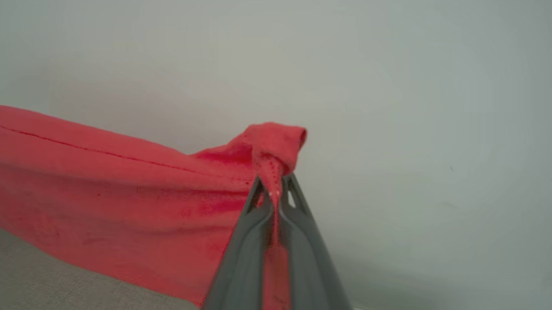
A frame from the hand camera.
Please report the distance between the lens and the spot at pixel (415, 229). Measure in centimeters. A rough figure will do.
Approximately 33 centimeters.

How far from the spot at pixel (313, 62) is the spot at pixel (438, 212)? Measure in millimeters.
Approximately 245 millimeters.

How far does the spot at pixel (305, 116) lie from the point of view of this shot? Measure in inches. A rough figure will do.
Approximately 10 inches.

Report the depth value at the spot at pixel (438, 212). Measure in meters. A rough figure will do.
Approximately 0.31 meters.

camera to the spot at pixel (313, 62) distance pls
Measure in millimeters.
Approximately 229 millimeters.

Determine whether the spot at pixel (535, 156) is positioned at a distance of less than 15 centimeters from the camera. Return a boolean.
False

